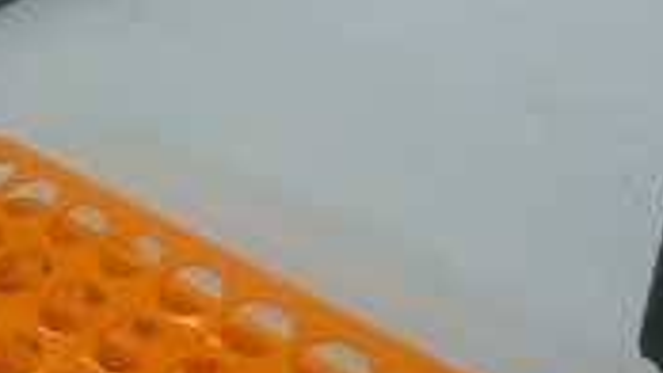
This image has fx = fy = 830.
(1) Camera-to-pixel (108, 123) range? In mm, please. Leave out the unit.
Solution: 351
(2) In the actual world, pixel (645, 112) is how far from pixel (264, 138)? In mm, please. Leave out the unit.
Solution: 146
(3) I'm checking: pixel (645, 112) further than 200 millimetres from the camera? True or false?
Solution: True
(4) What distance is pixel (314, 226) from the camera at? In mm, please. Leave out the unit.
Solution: 300
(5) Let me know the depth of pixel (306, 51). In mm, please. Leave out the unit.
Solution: 388
